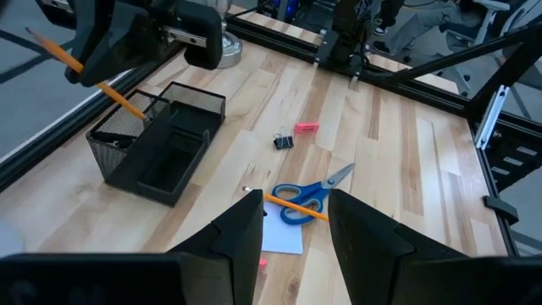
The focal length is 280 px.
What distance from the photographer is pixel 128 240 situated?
34.4 centimetres

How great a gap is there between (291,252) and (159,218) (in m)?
0.186

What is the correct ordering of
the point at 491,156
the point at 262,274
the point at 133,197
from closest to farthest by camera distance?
1. the point at 262,274
2. the point at 133,197
3. the point at 491,156

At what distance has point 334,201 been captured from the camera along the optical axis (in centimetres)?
9.7

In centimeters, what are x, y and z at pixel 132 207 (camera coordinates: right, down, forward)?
(-19.2, 7.1, 37.3)

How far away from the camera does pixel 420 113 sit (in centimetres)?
68.9

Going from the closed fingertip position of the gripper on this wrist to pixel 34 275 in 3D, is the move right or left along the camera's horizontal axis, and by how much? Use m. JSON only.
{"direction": "left", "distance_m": 0.041}

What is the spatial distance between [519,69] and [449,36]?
265.6 cm

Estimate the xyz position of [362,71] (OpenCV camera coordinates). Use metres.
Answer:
(0.236, -0.222, 0.723)

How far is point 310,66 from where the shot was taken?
73.0cm

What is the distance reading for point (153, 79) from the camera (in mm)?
561

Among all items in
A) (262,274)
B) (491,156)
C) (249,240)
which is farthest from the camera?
(491,156)

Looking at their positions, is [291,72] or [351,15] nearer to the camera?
[351,15]

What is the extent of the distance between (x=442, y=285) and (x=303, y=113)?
56.0 cm

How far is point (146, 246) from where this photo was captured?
343 mm

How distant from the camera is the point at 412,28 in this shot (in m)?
2.497

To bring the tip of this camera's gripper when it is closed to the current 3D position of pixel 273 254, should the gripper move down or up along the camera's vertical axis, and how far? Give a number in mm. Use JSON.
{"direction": "down", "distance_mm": 115}

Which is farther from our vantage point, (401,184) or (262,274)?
(401,184)

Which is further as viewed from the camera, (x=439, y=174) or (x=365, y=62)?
(x=365, y=62)

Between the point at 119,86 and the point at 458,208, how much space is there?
0.662m

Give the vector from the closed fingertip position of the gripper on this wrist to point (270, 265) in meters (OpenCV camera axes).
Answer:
(-0.013, 0.126, 0.251)

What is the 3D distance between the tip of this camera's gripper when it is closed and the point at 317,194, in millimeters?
337

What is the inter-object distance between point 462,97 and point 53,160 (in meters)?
0.923

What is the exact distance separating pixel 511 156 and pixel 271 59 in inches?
27.70

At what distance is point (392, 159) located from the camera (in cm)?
55.0

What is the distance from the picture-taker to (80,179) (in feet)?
1.260

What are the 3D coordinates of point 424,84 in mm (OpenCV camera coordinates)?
(418, -196, 749)
